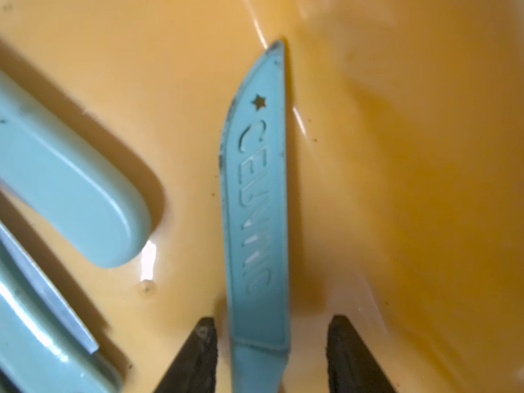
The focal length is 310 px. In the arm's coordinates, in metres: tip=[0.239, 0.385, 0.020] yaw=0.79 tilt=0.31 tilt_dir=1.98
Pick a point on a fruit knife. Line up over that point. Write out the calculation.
Fruit knife: pixel (253, 197)
Going straight down, the gripper lands at: (267, 336)
Gap right in the picture ~ -0.003 m
Gap up in the picture ~ 0.042 m
Picture right, in the arm's axes = (cos(yaw), sin(yaw)) = (cos(0.79), sin(0.79)) = (0.704, 0.710)
Picture up, in the arm's axes = (-sin(yaw), cos(yaw)) = (-0.710, 0.704)
Move = gap right * picture right + gap up * picture up = -0.003 * (0.704, 0.710) + 0.042 * (-0.710, 0.704) = (-0.032, 0.027) m
Target = tip + move = (0.239, 0.385) + (-0.032, 0.027) = (0.207, 0.412) m
Length of the move = sqrt((-0.032)**2 + 0.027**2) = 0.042 m
Lined up to begin with (within 0.02 m)? 0.042 >= 0.02, so no
